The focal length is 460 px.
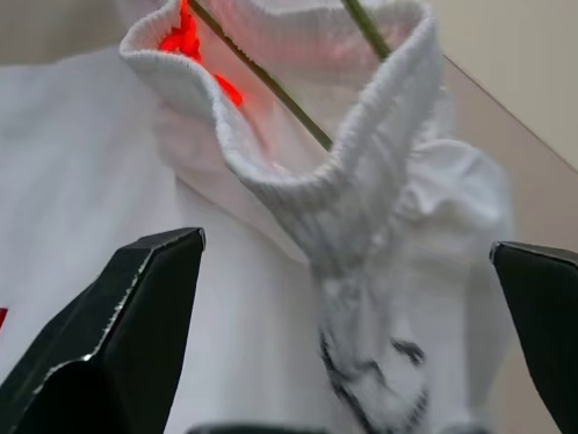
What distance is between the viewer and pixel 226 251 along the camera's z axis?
0.22 meters

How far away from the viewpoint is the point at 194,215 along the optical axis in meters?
0.23

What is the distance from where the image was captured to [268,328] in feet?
0.66

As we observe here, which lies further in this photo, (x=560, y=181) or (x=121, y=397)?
(x=560, y=181)

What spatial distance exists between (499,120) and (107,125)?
10.36 inches

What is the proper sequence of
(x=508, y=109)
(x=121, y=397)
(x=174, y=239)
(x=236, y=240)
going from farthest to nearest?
1. (x=508, y=109)
2. (x=236, y=240)
3. (x=174, y=239)
4. (x=121, y=397)

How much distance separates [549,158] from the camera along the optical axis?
1.033ft

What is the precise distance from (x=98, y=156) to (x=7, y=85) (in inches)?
2.90

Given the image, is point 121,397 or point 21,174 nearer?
point 121,397

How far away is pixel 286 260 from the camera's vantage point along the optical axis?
0.716ft

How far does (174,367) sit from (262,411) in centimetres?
11.6

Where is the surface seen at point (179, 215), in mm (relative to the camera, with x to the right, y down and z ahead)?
(-54, -1, 233)

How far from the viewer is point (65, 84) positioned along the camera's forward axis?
0.893ft

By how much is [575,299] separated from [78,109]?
0.26m

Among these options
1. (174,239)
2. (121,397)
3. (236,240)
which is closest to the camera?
(121,397)

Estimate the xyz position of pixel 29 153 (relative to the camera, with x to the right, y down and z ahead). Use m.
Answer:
(-0.135, -0.033, 0.246)

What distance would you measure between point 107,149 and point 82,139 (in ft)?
0.05

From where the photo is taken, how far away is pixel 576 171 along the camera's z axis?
31.2 centimetres

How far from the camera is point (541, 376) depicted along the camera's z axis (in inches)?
3.22

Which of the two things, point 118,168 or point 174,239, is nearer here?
point 174,239

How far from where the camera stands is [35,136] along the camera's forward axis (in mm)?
253

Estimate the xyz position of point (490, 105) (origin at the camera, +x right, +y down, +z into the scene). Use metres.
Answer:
(0.151, -0.084, 0.335)
